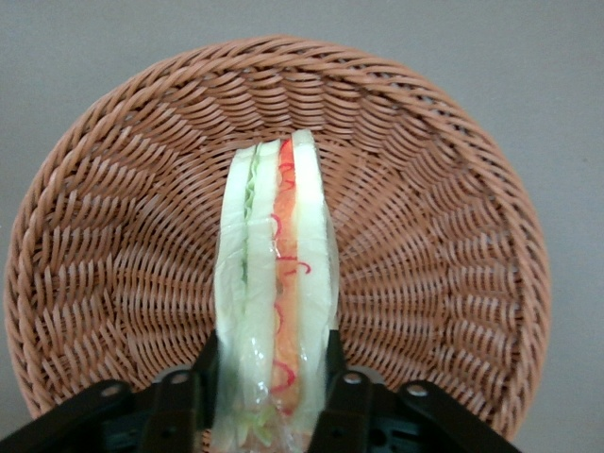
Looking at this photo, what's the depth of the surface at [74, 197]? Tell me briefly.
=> 7.8 in from the camera.
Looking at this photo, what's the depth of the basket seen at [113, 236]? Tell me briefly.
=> 9.1 in from the camera.
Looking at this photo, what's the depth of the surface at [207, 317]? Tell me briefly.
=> 9.4 in from the camera.
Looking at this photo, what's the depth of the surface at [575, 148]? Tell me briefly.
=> 9.5 in from the camera.
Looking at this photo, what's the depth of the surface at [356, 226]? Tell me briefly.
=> 9.0 in from the camera.
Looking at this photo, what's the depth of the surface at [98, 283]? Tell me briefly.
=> 9.0 in from the camera.
